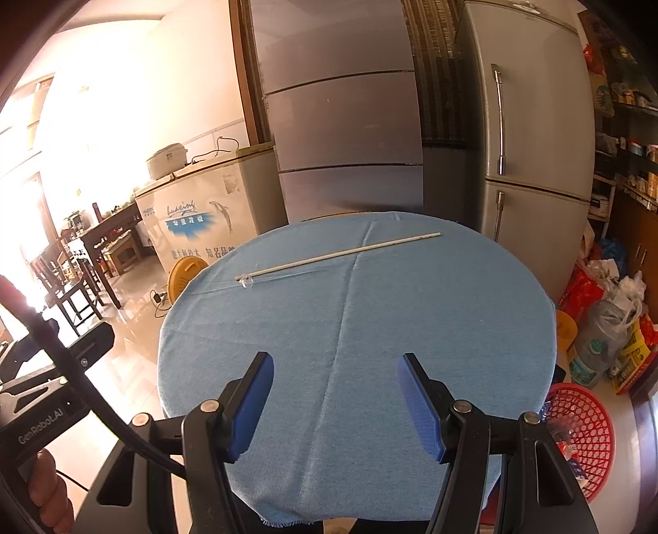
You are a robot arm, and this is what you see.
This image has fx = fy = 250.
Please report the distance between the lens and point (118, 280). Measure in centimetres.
234.5
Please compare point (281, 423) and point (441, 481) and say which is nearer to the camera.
point (441, 481)
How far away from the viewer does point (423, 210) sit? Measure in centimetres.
85.9
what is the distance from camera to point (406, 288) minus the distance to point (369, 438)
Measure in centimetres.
22.4
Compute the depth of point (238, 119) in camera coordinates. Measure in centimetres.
144.3
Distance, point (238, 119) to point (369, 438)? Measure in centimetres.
198.4
